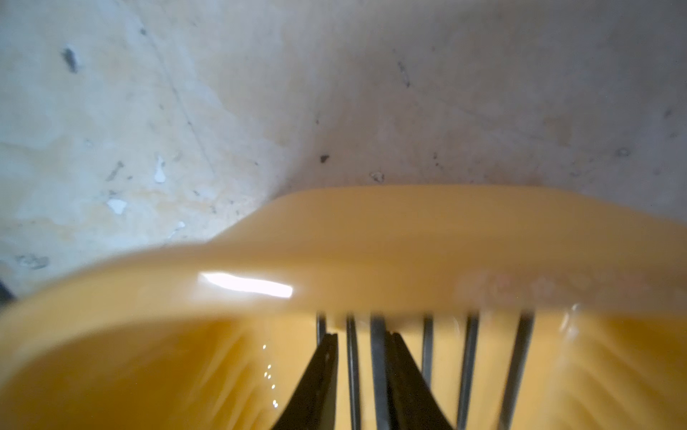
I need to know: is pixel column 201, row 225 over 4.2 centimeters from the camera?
yep
